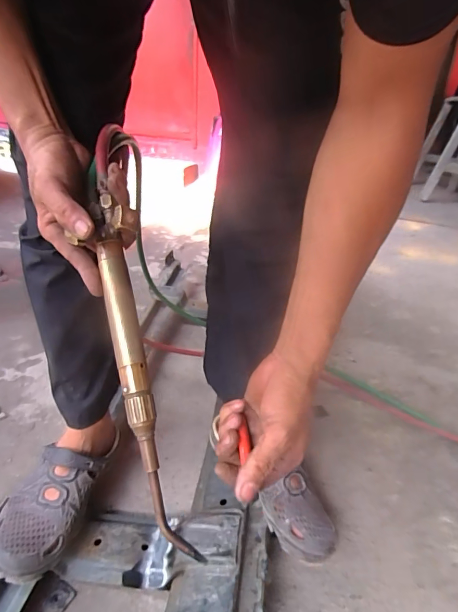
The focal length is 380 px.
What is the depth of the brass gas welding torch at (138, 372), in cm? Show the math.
Edges: (100, 183), (190, 557)
True size: about 35.1 cm
Size in the image = sqrt((190 - 100)^2 + (557 - 183)^2) = 385 px
Depth = focal length * true size / size in the image = 380 * 35.1 / 385 = 34.6 cm
